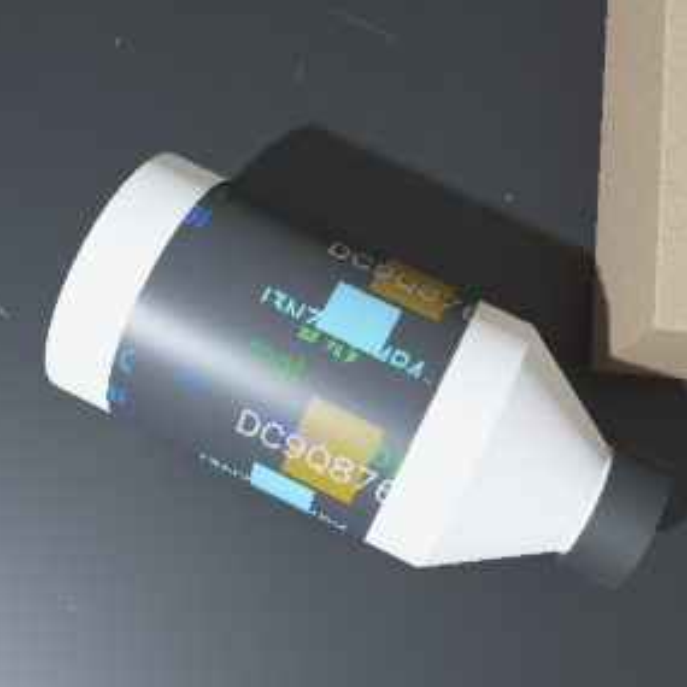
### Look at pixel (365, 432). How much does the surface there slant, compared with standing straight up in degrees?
70 degrees

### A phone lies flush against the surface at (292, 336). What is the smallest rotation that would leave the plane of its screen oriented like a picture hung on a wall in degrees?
89 degrees

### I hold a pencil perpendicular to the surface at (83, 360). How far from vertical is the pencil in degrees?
50 degrees

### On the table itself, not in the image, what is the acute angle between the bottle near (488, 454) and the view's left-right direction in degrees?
26 degrees

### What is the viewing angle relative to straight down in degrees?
9 degrees

